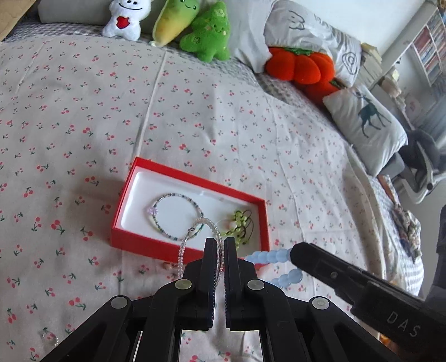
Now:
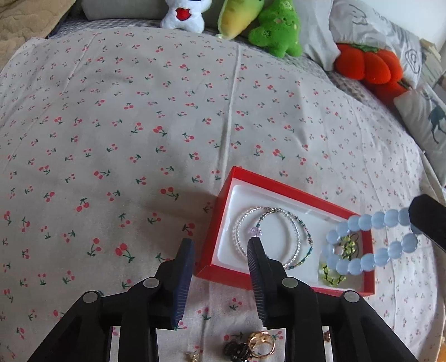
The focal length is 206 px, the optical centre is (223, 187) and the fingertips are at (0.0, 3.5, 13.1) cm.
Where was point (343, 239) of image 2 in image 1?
[236, 215]
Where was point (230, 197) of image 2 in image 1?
[134, 180]
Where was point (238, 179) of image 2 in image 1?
[140, 167]
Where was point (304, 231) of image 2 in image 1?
[198, 210]
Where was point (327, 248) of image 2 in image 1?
[219, 223]
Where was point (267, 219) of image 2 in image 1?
[164, 201]
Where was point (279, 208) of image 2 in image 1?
[175, 191]
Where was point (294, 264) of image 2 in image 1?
[188, 237]
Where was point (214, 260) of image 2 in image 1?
[118, 227]
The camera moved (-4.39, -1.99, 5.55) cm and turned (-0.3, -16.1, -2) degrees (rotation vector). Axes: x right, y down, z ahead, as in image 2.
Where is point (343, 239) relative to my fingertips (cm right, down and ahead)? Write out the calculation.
Match in image 1: (236, 215)
Lens distortion: too large to triangulate
Depth by eye ≈ 18.9 cm
Right of the camera ≈ 12.9 cm
Down from the camera ≈ 5.7 cm
From the fingertips = (right, down, depth) − fingertips = (12.9, 5.7, 18.9) − (0.0, 3.5, 13.1) = (12.9, 2.2, 5.8) cm
Between the fingers? no
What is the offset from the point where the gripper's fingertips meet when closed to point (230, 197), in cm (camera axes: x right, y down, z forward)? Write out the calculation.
Match in image 1: (134, 180)
Lens distortion: too large to triangulate
Depth by eye ≈ 18.8 cm
Right of the camera = (x − centre x) × depth / focal length = (230 − 223) × 18.8 / 206 = 0.6 cm
Down from the camera = (y − centre y) × depth / focal length = (197 − 187) × 18.8 / 206 = 0.9 cm
From the fingertips = (right, down, depth) − fingertips = (0.6, 0.9, 18.8) − (0.0, 3.5, 13.1) = (0.6, -2.6, 5.7) cm
Between the fingers? no
